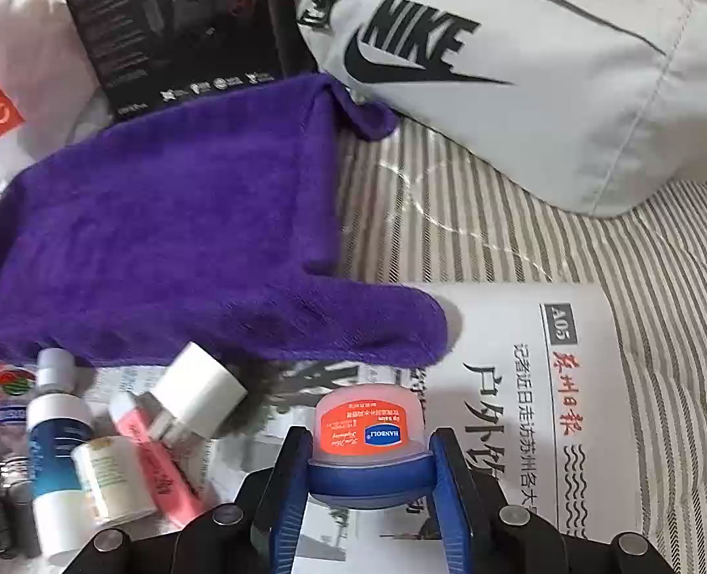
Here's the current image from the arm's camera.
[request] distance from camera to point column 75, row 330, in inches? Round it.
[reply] 6 inches
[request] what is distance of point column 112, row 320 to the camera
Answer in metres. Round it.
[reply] 0.16 metres
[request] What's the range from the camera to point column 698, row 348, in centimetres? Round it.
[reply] 15 centimetres
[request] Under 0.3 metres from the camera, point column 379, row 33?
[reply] Yes
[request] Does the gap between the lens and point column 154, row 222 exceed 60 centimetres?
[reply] No
